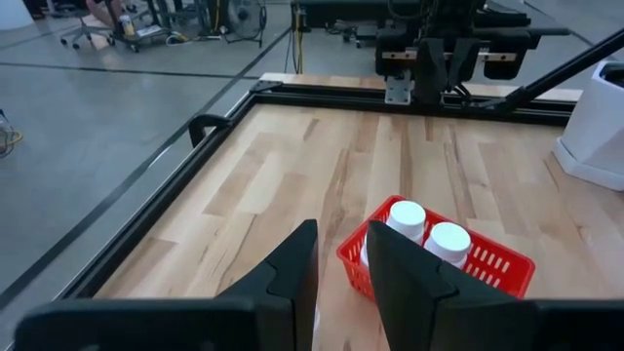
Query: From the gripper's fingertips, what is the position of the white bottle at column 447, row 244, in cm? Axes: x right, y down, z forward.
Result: [11.2, 4.1, 18.0]
